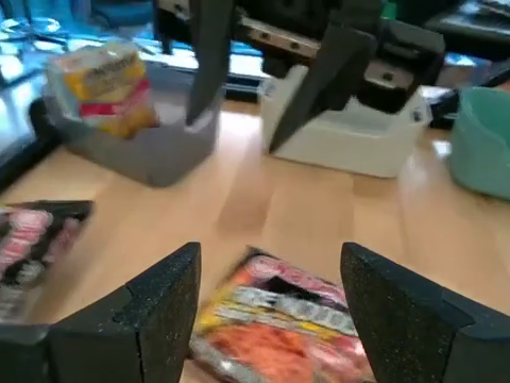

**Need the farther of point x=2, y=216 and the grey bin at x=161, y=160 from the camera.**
The grey bin at x=161, y=160 is the farther one.

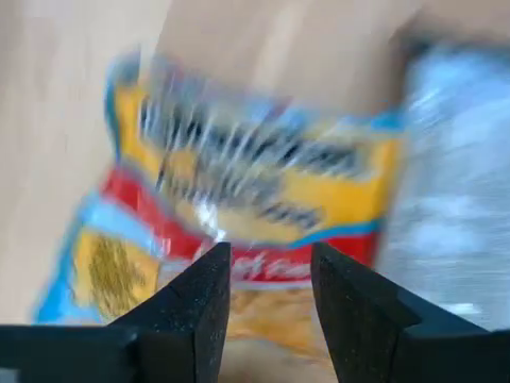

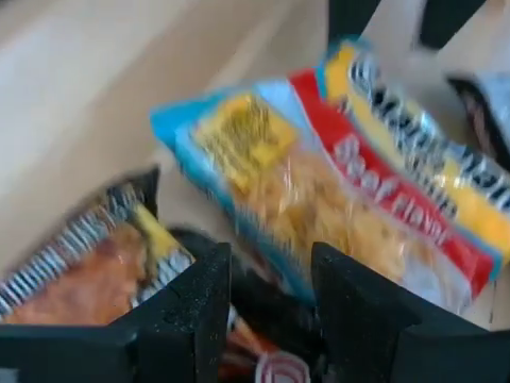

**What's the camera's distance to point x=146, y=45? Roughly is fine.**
The camera is 0.21m from point x=146, y=45.

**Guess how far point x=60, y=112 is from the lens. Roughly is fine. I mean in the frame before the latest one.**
0.17m.

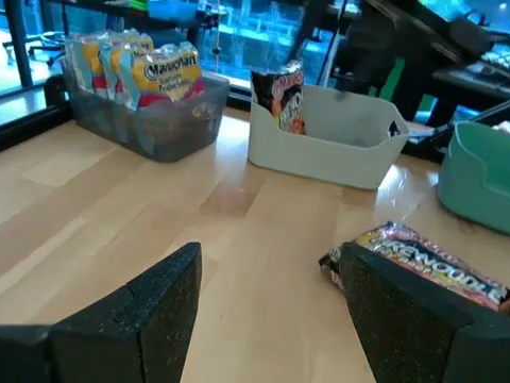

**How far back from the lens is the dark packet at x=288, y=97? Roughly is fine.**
Roughly 0.45m from the viewpoint.

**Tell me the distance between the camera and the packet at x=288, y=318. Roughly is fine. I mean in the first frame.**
Depth: 0.24m.

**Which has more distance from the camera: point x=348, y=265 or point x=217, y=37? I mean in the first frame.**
I'd go with point x=217, y=37.

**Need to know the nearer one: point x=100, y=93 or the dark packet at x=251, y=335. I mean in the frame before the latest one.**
The dark packet at x=251, y=335 is closer.

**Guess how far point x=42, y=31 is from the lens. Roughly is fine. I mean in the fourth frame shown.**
The camera is 3.44m from point x=42, y=31.

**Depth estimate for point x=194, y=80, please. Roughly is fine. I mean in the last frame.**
It's 0.46m away.

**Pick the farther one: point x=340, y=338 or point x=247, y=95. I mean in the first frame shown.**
My answer is point x=247, y=95.

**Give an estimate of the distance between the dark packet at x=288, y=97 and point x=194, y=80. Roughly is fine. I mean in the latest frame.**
0.13m or so.

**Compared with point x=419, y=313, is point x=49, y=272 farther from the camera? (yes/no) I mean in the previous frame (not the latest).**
yes

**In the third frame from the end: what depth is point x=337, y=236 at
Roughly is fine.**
Estimated at 0.15m.

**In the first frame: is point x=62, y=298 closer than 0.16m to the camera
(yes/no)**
no

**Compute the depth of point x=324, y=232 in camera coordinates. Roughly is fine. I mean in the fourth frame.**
Its depth is about 0.37m.

